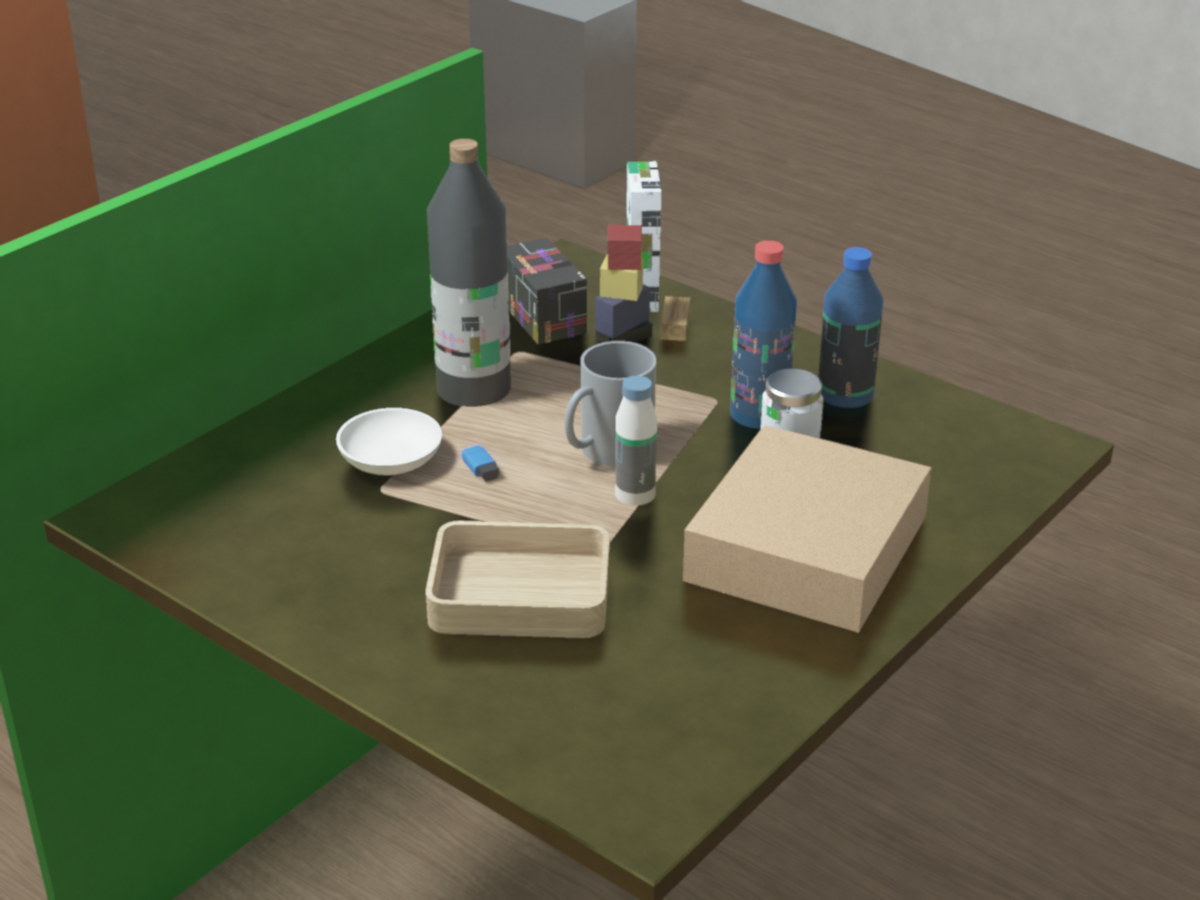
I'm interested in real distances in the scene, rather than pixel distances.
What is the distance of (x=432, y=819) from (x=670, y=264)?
181.7 centimetres

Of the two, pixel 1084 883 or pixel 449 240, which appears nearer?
pixel 449 240

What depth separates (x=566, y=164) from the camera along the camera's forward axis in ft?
14.726

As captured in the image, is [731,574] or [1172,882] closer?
[731,574]

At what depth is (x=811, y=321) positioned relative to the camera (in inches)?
154.89

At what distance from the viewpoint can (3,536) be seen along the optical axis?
2.071 metres

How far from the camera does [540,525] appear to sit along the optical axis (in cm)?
185.1

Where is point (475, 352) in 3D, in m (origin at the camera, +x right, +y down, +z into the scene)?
(-0.143, -0.112, 2.069)

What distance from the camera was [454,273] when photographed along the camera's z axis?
2.015m

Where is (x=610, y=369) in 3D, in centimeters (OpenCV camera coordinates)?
(1.2, -9.0, 202.7)

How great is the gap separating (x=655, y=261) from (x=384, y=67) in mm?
3103

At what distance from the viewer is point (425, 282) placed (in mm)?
2507

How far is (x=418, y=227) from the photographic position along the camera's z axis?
2.455 metres

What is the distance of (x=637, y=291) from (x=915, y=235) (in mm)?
2228

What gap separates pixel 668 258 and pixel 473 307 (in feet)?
7.163

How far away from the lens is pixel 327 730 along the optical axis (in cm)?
269.5

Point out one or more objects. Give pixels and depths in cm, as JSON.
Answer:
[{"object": "bottle", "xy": [636, 443], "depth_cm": 190.0}, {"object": "tray", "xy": [519, 579], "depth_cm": 183.1}]

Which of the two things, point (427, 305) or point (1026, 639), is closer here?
point (427, 305)
